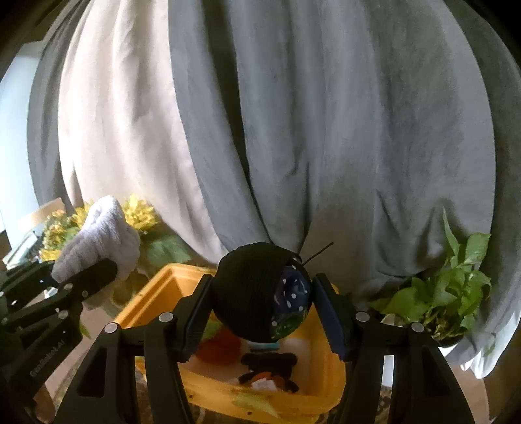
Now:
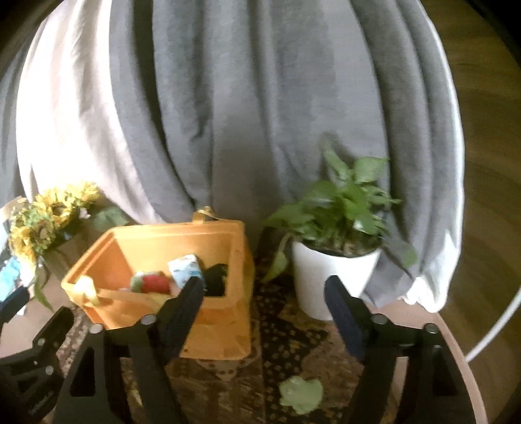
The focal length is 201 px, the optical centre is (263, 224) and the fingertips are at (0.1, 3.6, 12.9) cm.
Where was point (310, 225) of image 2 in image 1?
[418, 313]
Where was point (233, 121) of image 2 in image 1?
[350, 168]
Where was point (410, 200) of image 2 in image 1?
[500, 283]
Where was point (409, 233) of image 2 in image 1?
[489, 313]
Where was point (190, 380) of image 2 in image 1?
out of view
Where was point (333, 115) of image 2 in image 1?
[454, 180]
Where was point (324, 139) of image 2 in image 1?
[440, 206]
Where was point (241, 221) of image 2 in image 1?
[335, 286]
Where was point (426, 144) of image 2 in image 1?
out of view
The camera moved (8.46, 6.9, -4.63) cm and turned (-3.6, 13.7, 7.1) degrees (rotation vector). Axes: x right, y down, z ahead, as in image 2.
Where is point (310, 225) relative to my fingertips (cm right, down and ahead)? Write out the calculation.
Same point in image 1: (418, 313)
Lens distortion: too large to triangulate
Estimated depth ≈ 25.7 cm
Right of the camera = (x - centre x) × depth / focal length = (310 - 263) × 25.7 / 201 = 6.0 cm
Down from the camera = (y - centre y) × depth / focal length = (225 - 224) × 25.7 / 201 = 0.1 cm
From the fingertips = (right, down, depth) - fingertips = (6.0, 0.1, 25.7) - (0.1, 3.6, 12.9) = (5.9, -3.5, 12.8) cm
Between the fingers? no
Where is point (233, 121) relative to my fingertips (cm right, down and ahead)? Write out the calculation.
Same point in image 1: (350, 168)
Lens distortion: too large to triangulate
Estimated depth ≈ 27.4 cm
Right of the camera ≈ -4.5 cm
Down from the camera ≈ -15.6 cm
From the fingertips = (right, down, depth) - fingertips = (-4.5, -15.6, 27.4) - (0.1, 3.6, 12.9) = (-4.6, -19.2, 14.5) cm
Between the fingers? no
